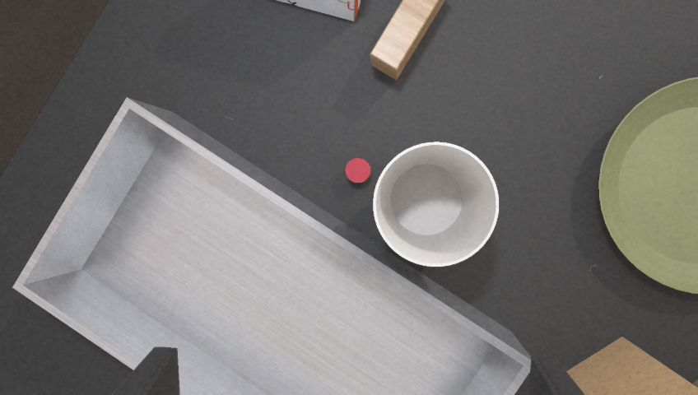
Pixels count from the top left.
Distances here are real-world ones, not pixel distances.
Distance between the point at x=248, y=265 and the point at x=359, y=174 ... 4.3 inches
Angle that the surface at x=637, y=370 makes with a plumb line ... 0 deg
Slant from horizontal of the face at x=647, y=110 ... 40 deg
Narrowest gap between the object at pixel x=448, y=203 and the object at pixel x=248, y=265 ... 0.6 inches
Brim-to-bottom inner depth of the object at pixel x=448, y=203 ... 3.8 inches
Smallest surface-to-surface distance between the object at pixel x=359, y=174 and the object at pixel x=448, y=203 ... 0.6 inches
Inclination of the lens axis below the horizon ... 85 deg
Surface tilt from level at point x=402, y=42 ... 0 deg
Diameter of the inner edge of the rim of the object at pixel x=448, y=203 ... 2.6 inches
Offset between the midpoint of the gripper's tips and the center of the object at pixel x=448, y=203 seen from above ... 2.2 inches
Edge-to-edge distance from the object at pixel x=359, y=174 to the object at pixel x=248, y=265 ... 1.2 inches
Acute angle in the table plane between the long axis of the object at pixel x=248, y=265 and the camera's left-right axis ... 33 deg
